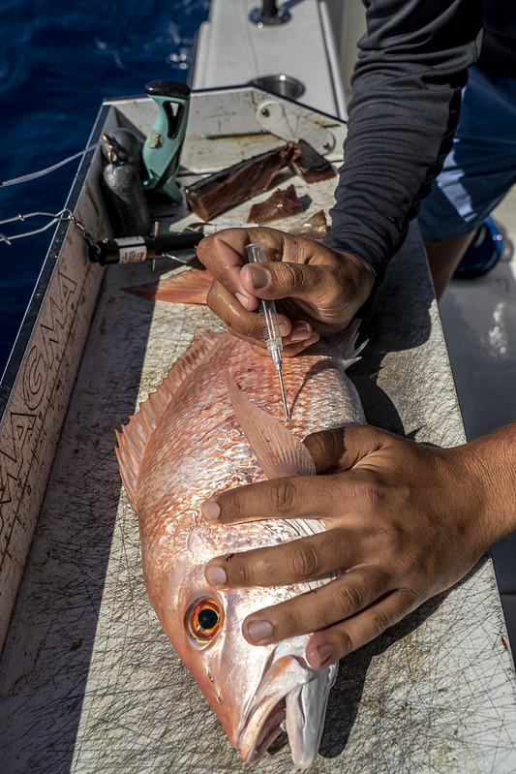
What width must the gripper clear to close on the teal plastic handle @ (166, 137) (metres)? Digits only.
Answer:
0.039
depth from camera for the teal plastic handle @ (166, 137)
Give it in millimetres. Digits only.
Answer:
837
